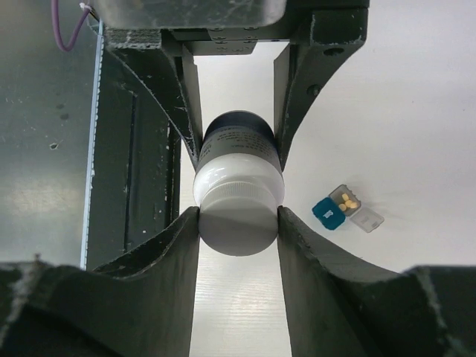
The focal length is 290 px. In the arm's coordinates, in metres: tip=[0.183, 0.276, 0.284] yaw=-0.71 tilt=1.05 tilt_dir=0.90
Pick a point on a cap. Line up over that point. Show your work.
Cap: at (239, 216)
Going straight down, the gripper lands at: (238, 213)
Gap right in the picture ≈ 0.001 m
Gap up in the picture ≈ -0.003 m
Picture right, in the arm's axes = (cos(yaw), sin(yaw)) = (cos(-0.71), sin(-0.71)) = (0.758, -0.652)
Picture up, in the arm's axes = (-sin(yaw), cos(yaw)) = (0.652, 0.758)
Move = gap right × picture right + gap up × picture up = 0.001 × (0.758, -0.652) + (-0.003) × (0.652, 0.758) = (-0.001, -0.003) m
Target = tip + move = (0.183, 0.276) + (-0.001, -0.003) = (0.182, 0.273) m
Distance to move = √((-0.001)² + (-0.003)²) = 0.003 m
Lined up before the move (within 0.02 m)? 0.003 < 0.02, so yes
